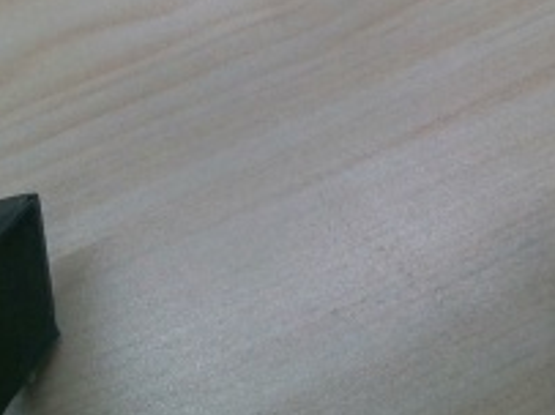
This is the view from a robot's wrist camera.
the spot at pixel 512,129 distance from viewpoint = 118 mm.
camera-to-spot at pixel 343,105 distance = 120 mm.
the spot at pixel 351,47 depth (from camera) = 125 mm.
